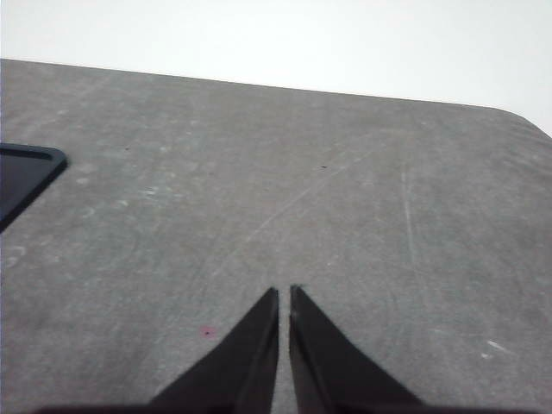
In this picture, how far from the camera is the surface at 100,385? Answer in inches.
8.5
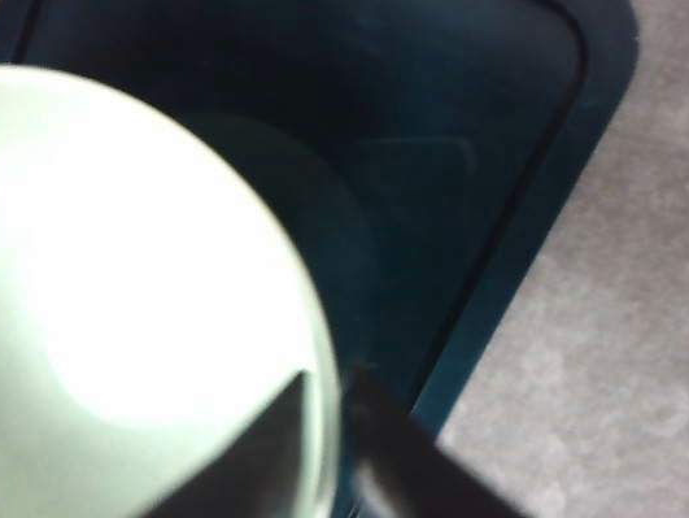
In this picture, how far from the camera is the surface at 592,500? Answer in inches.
6.6
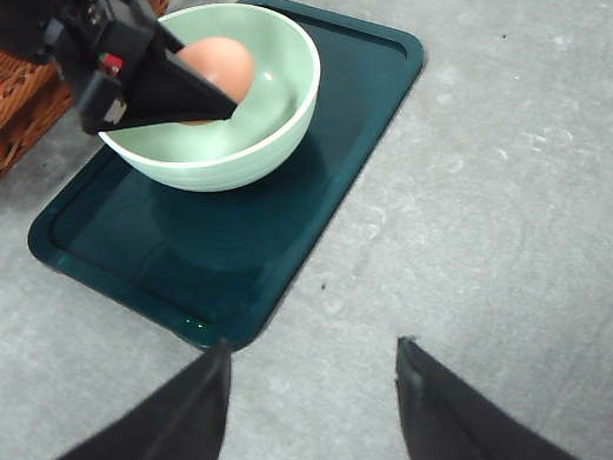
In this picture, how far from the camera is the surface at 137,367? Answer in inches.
11.3
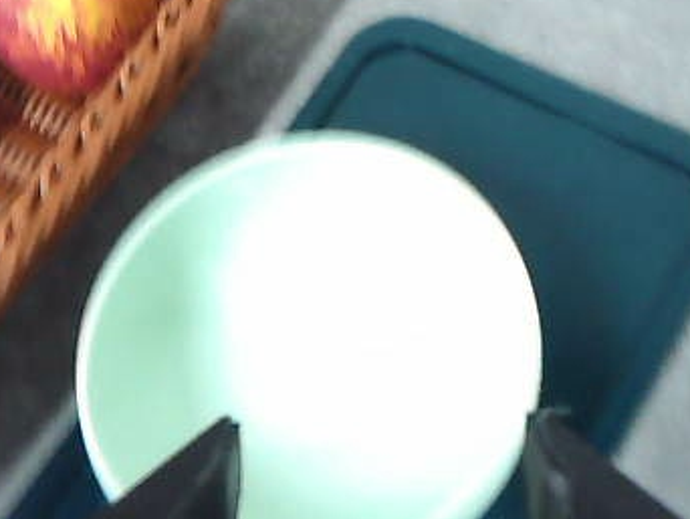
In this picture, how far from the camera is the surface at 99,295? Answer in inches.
10.4
